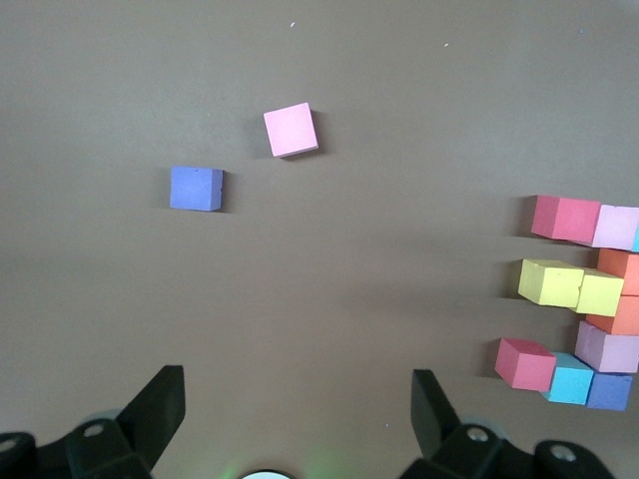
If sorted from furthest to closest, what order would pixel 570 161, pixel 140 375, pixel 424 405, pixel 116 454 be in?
1. pixel 140 375
2. pixel 570 161
3. pixel 424 405
4. pixel 116 454

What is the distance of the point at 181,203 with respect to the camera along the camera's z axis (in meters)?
0.553

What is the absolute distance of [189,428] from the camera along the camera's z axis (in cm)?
67.6

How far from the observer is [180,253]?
621 millimetres

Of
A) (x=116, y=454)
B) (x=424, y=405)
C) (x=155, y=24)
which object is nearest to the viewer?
(x=116, y=454)

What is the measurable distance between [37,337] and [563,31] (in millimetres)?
961

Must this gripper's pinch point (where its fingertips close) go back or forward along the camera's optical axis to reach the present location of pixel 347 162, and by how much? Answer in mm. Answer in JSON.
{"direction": "forward", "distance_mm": 431}

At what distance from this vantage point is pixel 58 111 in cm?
58.1

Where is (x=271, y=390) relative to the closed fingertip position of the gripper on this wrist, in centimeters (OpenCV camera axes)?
(-7.8, 19.0, 49.9)

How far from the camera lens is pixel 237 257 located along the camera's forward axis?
0.622 meters

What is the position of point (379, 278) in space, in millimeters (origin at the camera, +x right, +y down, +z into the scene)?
(93, 57, 628)

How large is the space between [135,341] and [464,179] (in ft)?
1.970

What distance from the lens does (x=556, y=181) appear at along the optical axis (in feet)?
1.974

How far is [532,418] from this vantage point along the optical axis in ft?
2.212

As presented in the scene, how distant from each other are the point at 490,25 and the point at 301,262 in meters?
0.454

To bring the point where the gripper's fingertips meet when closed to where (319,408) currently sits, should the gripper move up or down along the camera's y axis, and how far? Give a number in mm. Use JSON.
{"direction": "down", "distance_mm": 224}

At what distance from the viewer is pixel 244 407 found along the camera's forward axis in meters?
0.668

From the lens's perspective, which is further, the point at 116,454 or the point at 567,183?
the point at 567,183

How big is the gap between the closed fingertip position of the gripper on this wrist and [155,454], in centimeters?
5.9

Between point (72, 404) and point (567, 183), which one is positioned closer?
point (567, 183)

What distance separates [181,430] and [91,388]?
0.170 metres

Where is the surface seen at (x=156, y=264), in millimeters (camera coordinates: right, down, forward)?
(-269, 34, 624)

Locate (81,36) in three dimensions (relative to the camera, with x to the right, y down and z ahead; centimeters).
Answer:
(-35.4, -30.4, 56.3)

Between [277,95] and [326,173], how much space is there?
13.7cm

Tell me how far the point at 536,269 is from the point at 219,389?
55.2cm

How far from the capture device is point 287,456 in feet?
2.250

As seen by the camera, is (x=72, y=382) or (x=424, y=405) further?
(x=72, y=382)
